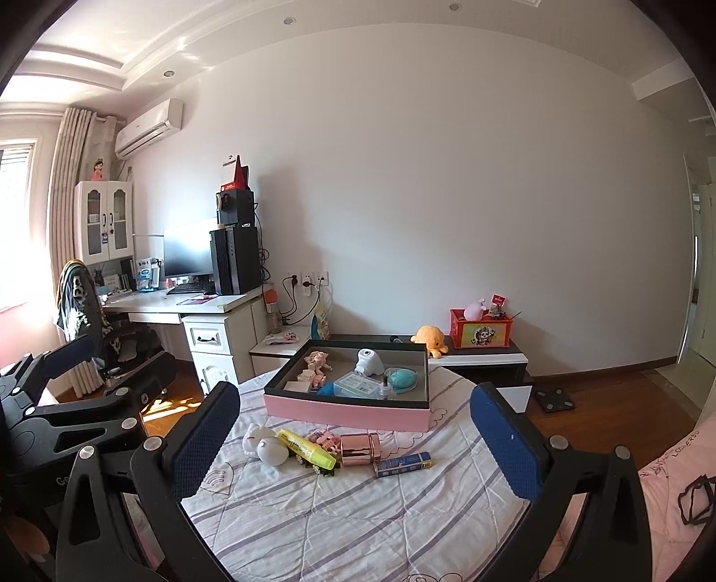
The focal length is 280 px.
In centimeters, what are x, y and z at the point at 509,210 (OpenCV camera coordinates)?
(93.2, -57.1, 138.2)

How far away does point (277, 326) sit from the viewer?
1667 millimetres

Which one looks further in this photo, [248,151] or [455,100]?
[248,151]

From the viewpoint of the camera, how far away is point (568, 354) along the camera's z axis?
149.8 cm

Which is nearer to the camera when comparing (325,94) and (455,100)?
(455,100)

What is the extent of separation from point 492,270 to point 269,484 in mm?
1578

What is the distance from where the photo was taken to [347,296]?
1.664 meters

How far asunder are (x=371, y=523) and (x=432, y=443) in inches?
6.61

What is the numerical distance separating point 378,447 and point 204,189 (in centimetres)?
200.3

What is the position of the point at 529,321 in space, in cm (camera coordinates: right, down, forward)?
(113.1, 9.4, 150.6)

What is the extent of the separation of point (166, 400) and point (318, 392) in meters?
1.751

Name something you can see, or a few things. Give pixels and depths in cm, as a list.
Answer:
- monitor [188,250]: 159.8 cm

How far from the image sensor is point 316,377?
1.808 ft

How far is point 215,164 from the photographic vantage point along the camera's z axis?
1.597m

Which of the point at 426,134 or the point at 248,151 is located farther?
the point at 248,151

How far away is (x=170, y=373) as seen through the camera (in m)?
0.124

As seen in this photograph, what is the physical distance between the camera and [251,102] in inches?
57.19

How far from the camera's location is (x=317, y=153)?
1489mm
